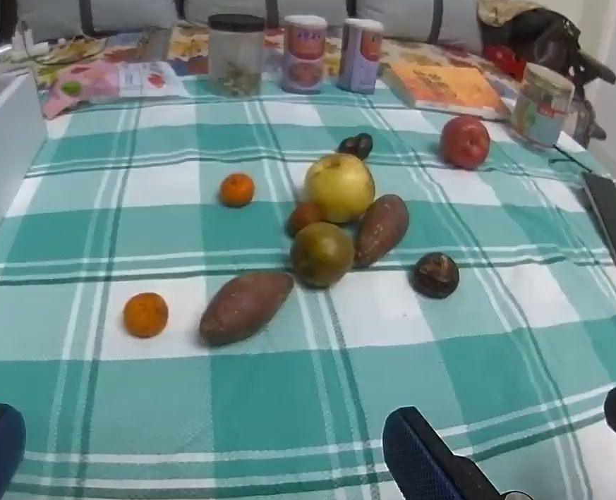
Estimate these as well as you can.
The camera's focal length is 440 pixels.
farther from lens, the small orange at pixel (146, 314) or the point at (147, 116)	the point at (147, 116)
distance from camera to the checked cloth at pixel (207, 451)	22.8 centimeters
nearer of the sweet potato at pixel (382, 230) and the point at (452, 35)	the sweet potato at pixel (382, 230)
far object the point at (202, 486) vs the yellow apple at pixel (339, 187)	the yellow apple at pixel (339, 187)
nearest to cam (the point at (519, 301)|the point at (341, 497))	the point at (341, 497)
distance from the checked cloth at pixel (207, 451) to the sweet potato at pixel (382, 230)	22.3 centimeters
